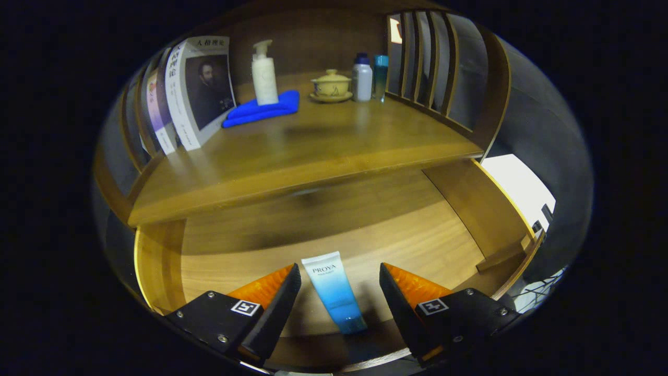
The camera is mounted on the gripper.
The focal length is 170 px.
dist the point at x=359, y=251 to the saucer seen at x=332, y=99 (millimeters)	300
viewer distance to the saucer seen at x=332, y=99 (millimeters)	276
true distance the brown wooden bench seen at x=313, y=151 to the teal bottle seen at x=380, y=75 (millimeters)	300
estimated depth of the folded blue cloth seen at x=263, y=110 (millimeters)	233
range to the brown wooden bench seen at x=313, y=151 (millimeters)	162
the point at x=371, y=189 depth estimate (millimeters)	278
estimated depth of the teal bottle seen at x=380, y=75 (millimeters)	278
